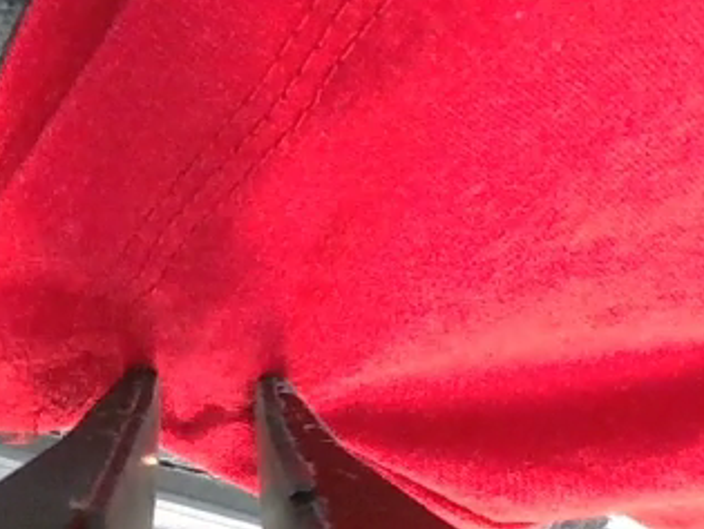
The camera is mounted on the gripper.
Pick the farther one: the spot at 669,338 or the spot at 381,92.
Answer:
spot at 669,338
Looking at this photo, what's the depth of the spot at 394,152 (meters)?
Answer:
0.112
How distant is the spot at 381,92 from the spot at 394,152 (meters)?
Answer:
0.009
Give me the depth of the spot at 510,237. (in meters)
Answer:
0.124
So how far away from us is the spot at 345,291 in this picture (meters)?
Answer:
0.127
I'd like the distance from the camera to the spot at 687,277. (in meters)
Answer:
0.135
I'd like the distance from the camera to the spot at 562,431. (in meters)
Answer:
0.154
